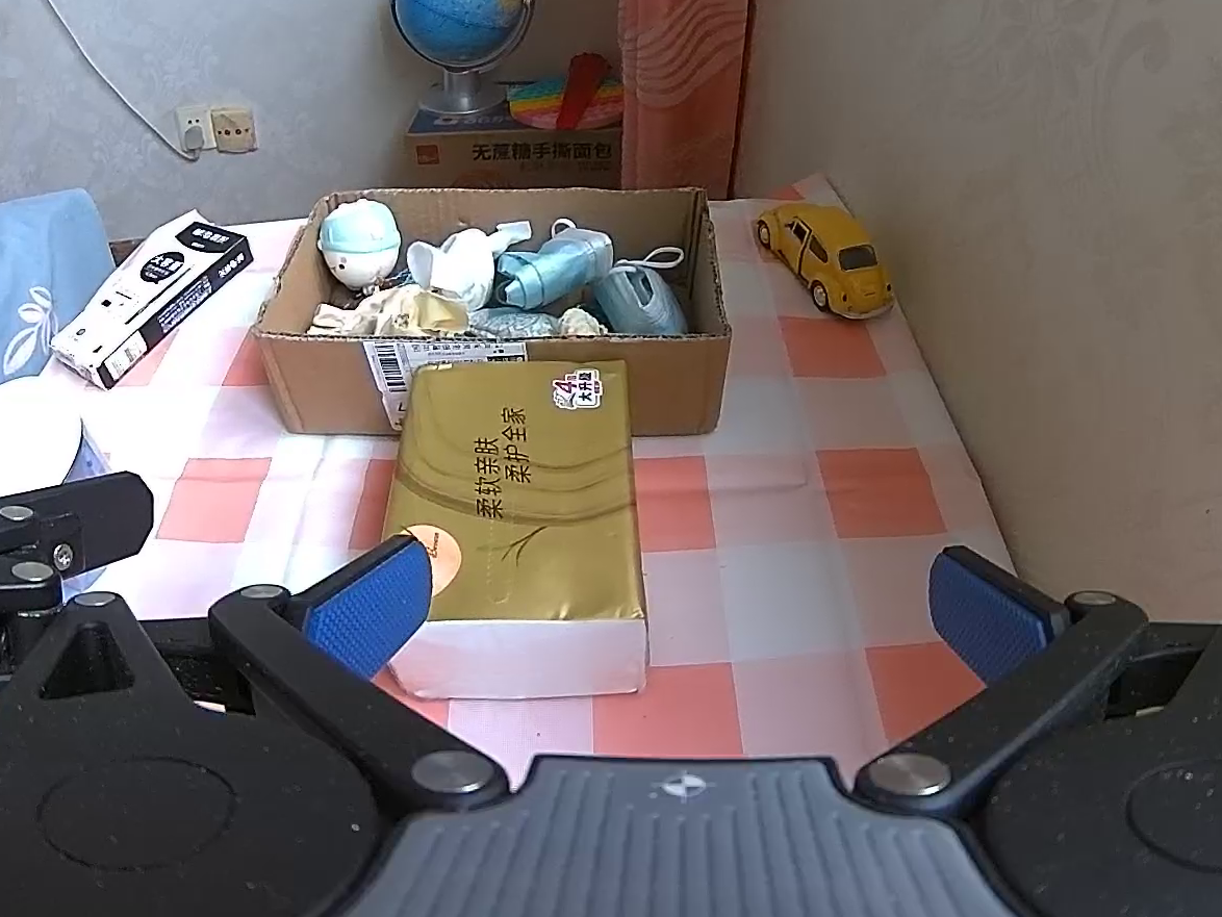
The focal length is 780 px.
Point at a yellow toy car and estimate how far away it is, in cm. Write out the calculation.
Position in the image: (829, 257)
Opposite edges: (801, 282), (863, 226)
Size in pixels = sqrt((863 - 801)^2 + (282 - 226)^2) = 84 px
Real size ≈ 5.3 cm
Distance = focal length * real size / size in pixels = 780 * 5.3 / 84 = 49.2 cm
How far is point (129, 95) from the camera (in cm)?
112.7
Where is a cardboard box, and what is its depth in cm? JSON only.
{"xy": [667, 387], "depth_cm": 36.5}
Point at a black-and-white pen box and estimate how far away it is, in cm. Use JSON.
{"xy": [154, 298], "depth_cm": 42.5}
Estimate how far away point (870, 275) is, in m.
0.468
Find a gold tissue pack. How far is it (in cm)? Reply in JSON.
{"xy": [522, 488], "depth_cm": 28.2}
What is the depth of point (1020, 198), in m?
0.344
